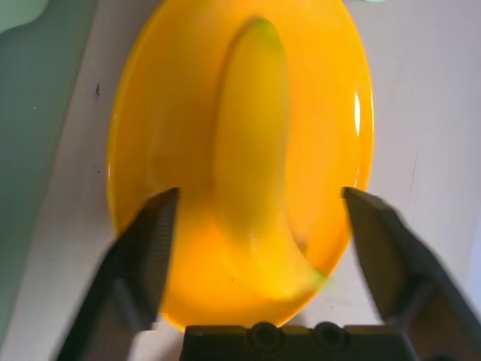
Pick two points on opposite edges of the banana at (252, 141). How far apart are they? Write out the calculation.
True size ≈ 13.5 cm
Edges: (235, 39), (278, 299)
Size in the image = sqrt((278 - 235)^2 + (299 - 39)^2) = 264 px
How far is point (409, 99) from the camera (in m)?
0.280
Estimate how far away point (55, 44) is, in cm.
9.9
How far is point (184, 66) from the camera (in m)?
0.123
